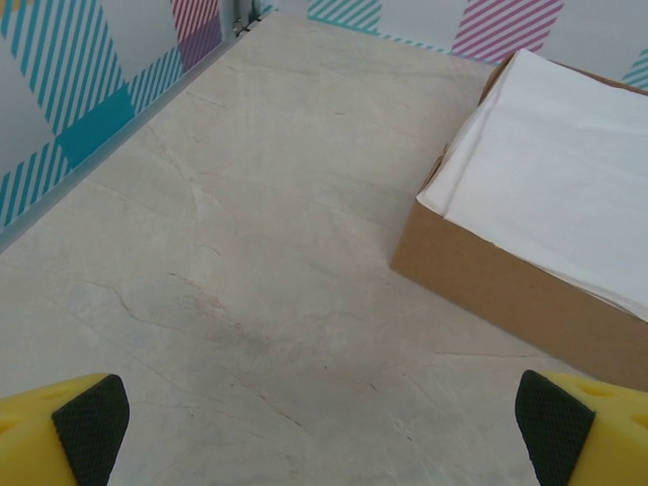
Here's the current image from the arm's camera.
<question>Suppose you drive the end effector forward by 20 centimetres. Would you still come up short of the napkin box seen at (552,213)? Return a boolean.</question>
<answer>false</answer>
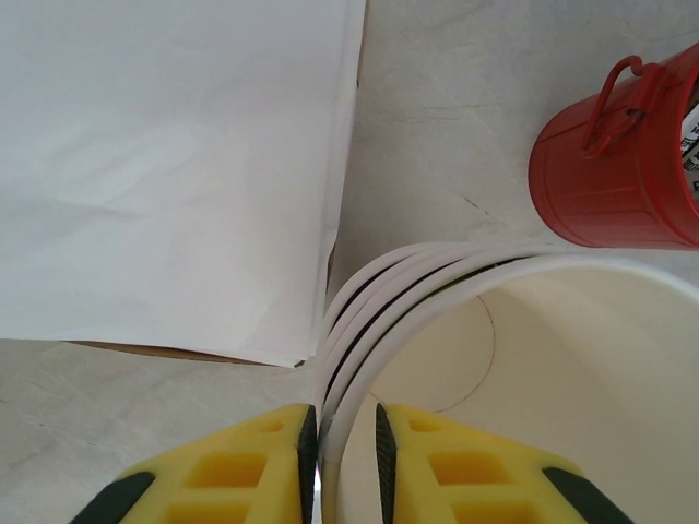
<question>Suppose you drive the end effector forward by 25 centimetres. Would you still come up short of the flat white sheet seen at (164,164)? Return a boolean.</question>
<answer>false</answer>
